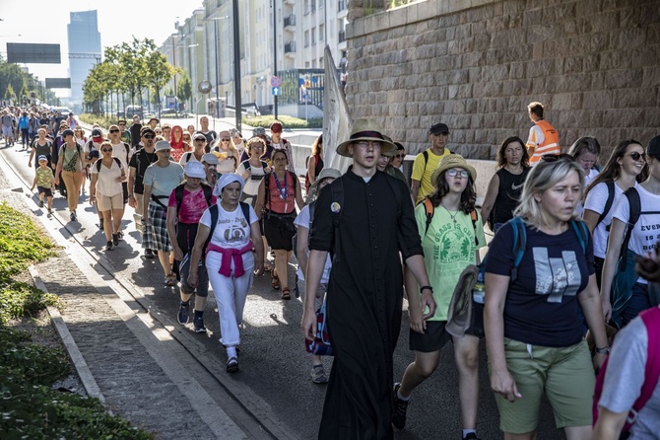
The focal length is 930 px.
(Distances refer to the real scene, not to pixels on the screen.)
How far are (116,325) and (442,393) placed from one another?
3482 mm

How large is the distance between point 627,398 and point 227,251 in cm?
556

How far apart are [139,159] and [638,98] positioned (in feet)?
25.2

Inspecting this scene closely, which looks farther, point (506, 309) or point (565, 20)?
point (565, 20)

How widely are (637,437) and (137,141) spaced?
18.8m

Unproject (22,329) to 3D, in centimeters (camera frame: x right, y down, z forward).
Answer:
(-280, 99, 848)

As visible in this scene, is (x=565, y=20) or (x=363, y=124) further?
(x=565, y=20)

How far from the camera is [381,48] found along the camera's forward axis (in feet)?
79.5

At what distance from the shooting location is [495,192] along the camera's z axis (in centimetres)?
888

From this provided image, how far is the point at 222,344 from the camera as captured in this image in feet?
28.1

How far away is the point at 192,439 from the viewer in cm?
576

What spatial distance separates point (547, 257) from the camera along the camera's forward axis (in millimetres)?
4273

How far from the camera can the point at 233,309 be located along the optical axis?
8.09 m

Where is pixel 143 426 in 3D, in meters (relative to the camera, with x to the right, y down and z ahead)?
(-1.19, 1.32, 5.95)

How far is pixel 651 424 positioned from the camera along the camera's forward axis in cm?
289

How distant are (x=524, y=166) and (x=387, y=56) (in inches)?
603

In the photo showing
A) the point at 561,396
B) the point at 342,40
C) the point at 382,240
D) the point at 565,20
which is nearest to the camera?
the point at 561,396

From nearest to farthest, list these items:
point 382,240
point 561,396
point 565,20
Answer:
point 561,396, point 382,240, point 565,20

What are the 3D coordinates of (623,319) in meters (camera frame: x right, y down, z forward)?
(1.83, 0.62, 5.84)

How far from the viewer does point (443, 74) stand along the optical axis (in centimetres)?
2109

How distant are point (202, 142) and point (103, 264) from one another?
2.31 metres

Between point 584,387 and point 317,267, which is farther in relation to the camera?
point 317,267

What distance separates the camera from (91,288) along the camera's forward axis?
434 inches
